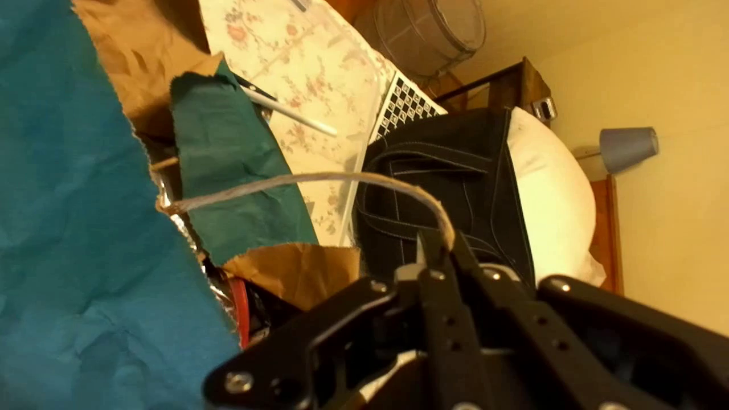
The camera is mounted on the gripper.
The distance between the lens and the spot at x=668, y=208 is 182 centimetres.
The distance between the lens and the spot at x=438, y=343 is 9 centimetres.
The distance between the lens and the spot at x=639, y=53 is 223 centimetres.
